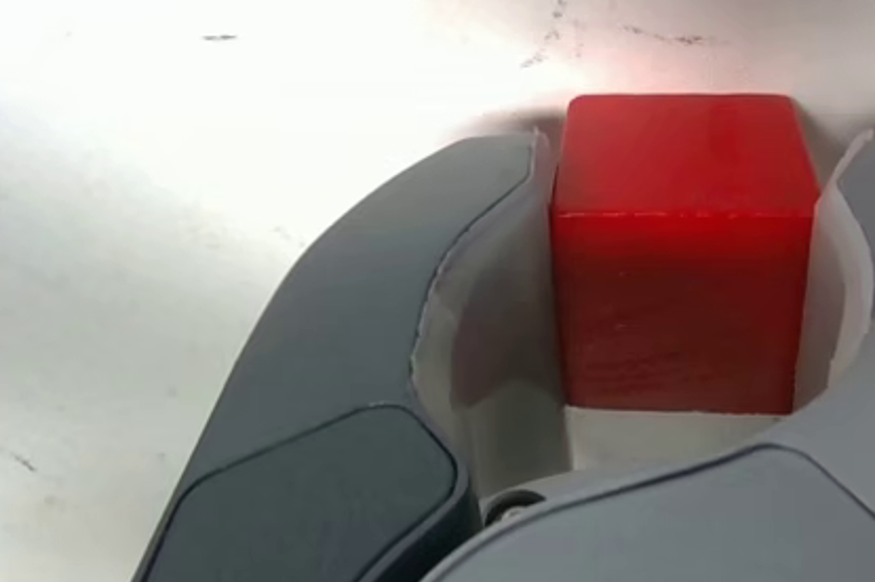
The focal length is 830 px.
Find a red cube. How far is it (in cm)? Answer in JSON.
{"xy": [686, 195], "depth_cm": 11.8}
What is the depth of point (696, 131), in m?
0.14
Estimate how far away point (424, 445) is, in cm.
7.2
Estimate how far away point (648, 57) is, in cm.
14.6
